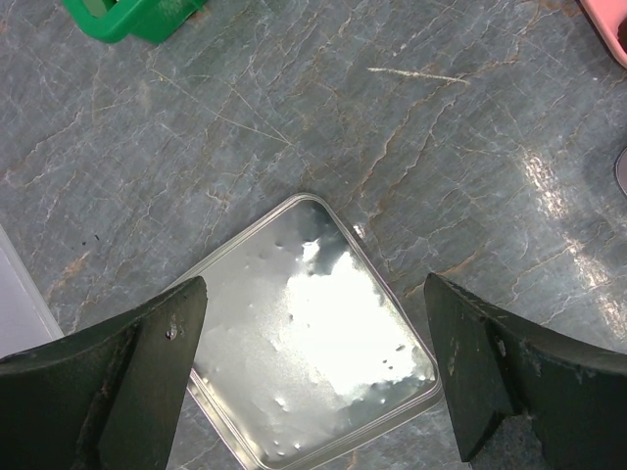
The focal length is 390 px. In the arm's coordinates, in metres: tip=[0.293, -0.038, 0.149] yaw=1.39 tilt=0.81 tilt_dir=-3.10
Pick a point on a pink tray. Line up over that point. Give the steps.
Pink tray: pixel (603, 17)
Spot straight below the gripper: (360, 243)
Error right in the image ≈ 0.147 m
Error up in the image ≈ 0.141 m
Image right, in the arm's axes = (cos(yaw), sin(yaw)) = (cos(1.39), sin(1.39)) = (0.180, 0.984)
Image up, in the arm's axes = (-sin(yaw), cos(yaw)) = (-0.984, 0.180)
Move = error right × image right + error up × image up = 0.147 × (0.180, 0.984) + 0.141 × (-0.984, 0.180) = (-0.112, 0.170) m
New position = tip + move = (0.293, -0.038) + (-0.112, 0.170) = (0.181, 0.132) m
Length of the move = √((-0.112)² + 0.170²) = 0.204 m
Lined up before moving (within 0.02 m)? 0.204 ≥ 0.02, so no
